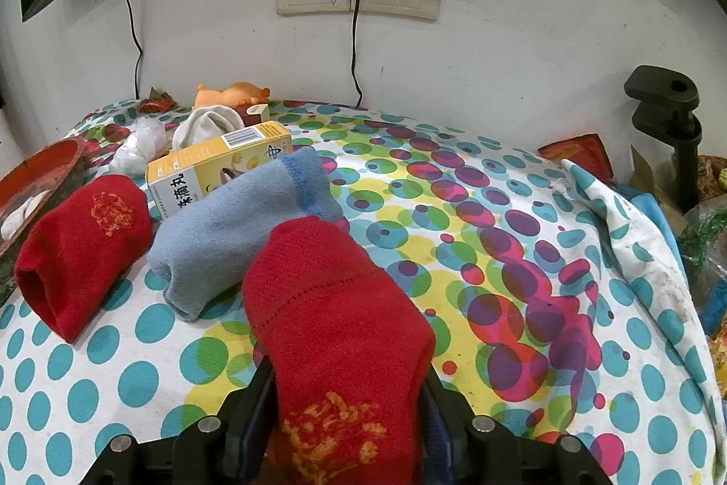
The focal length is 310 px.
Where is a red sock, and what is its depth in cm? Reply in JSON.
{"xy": [344, 338], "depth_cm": 8.9}
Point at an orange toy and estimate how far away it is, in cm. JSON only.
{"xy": [240, 94], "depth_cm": 25.6}
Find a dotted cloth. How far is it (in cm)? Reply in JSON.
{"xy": [541, 292], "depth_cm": 15.4}
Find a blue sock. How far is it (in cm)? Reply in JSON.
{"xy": [204, 249], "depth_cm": 11.8}
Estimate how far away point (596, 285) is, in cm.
13.4
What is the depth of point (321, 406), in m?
0.082
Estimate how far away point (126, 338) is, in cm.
13.3
